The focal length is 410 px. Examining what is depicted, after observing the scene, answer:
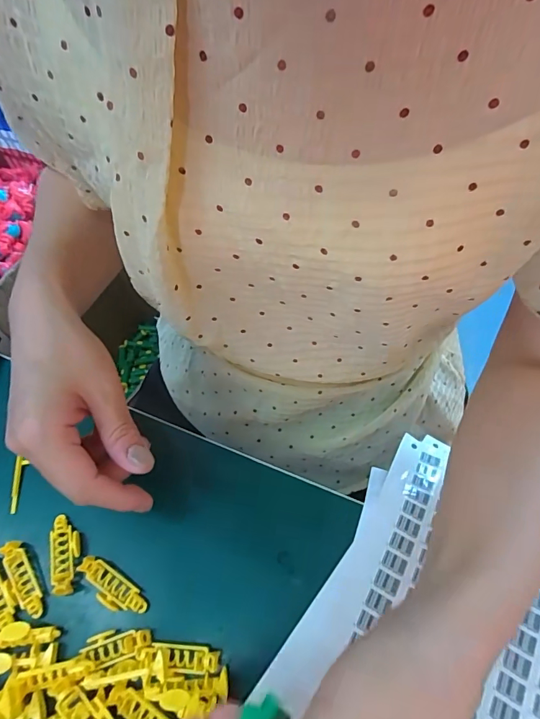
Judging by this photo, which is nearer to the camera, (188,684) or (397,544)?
(188,684)

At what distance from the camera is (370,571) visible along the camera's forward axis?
0.266m

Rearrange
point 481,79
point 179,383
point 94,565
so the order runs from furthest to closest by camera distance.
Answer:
point 179,383 > point 94,565 > point 481,79

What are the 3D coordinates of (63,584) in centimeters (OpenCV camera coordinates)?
(-12.9, 14.1, 25.6)

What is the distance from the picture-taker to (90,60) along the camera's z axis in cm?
17.3

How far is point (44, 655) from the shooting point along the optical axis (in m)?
0.241

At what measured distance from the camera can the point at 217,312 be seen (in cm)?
26.0

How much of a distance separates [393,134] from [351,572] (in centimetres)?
25.0

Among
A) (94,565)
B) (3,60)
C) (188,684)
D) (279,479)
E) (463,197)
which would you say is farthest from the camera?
(279,479)

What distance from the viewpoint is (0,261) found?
0.944 m

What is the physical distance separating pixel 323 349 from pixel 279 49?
0.180m

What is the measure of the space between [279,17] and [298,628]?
0.995 ft

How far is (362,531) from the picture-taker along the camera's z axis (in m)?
0.280

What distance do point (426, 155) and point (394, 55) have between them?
37mm

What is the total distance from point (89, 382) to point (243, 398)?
6.05 inches

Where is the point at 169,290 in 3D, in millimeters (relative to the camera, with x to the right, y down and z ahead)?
(-55, -38, 225)

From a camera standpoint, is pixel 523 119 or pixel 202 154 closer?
pixel 523 119

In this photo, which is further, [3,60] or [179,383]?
[179,383]

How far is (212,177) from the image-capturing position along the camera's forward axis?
0.182 metres

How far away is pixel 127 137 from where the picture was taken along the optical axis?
16.8cm

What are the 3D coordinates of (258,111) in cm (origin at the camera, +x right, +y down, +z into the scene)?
(-0.5, -9.7, 15.8)

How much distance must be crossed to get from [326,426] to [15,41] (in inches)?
12.84

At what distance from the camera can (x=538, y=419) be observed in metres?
0.228
